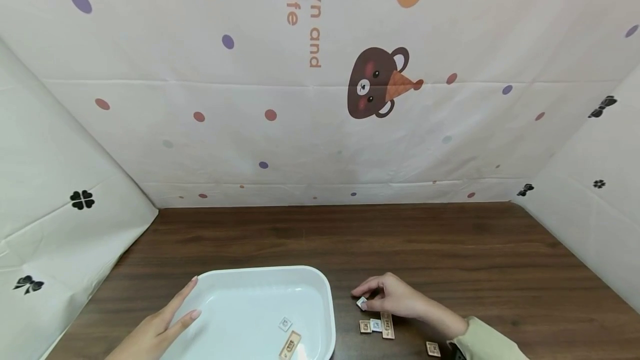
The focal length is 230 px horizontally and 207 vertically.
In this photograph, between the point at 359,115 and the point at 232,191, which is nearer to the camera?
the point at 359,115

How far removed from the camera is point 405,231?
1.858ft

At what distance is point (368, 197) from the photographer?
606mm

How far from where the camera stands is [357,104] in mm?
386

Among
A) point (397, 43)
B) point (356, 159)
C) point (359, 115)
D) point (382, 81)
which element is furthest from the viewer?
point (356, 159)

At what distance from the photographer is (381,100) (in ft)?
1.276

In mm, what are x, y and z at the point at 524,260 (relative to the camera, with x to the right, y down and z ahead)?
(443, 196, 500)

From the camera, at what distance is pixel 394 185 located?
0.569 metres

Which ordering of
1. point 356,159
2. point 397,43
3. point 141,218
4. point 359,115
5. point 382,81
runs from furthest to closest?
point 141,218, point 356,159, point 359,115, point 382,81, point 397,43

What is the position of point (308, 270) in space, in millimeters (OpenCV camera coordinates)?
(-19, 178, 401)

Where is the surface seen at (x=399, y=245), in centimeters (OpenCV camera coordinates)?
(18.4, 17.1, 52.8)

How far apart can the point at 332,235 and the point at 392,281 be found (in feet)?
0.655

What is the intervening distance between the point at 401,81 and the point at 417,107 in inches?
2.71

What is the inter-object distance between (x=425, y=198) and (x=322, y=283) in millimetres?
397

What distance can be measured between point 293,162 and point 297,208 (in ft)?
0.658

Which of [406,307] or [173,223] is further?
[173,223]

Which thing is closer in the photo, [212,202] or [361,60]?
[361,60]

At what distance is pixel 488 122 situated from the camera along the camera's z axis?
18.05 inches

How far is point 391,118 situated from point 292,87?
187mm

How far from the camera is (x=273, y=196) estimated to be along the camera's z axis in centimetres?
58.9

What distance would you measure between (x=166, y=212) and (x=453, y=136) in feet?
2.341

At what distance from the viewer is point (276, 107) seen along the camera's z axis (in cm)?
38.0

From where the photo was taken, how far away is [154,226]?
56.3cm
